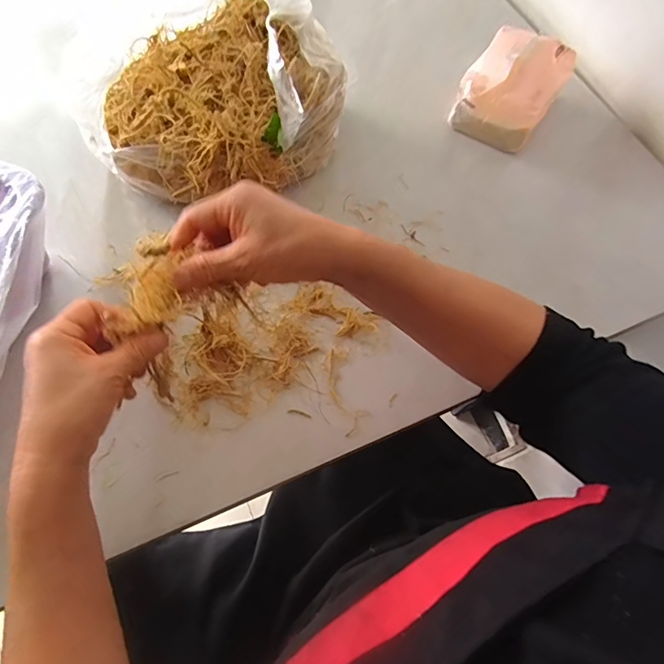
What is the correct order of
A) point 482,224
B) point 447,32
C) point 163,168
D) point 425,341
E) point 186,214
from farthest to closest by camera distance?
point 447,32, point 482,224, point 163,168, point 425,341, point 186,214

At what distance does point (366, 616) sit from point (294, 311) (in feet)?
0.918

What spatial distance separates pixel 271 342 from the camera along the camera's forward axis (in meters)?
0.447

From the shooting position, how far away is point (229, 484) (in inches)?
15.29

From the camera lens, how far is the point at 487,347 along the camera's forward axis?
36.2cm

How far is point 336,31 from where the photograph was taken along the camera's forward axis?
2.133 feet

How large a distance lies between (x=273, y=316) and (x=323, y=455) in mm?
147

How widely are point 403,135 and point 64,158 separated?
0.406 meters

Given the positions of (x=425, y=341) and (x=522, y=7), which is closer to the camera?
(x=425, y=341)

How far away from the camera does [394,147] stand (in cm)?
56.5

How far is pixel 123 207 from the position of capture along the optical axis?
0.542 meters

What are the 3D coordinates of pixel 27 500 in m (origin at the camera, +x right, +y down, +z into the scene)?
(-0.182, 0.100, 0.252)

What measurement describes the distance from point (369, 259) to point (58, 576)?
0.287 meters

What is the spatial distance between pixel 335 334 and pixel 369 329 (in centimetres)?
3.3

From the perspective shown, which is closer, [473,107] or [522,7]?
[473,107]

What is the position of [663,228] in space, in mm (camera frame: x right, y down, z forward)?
(350, -107, 533)

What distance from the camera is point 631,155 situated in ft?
1.910

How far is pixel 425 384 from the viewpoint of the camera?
0.434m

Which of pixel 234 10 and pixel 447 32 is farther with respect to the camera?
pixel 447 32

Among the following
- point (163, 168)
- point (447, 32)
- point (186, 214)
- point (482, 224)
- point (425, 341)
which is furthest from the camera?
point (447, 32)

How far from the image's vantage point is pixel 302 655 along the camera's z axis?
0.273 meters

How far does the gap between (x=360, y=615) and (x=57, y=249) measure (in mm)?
460

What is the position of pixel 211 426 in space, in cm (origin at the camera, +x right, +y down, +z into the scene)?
(-11.1, 8.8, 40.8)
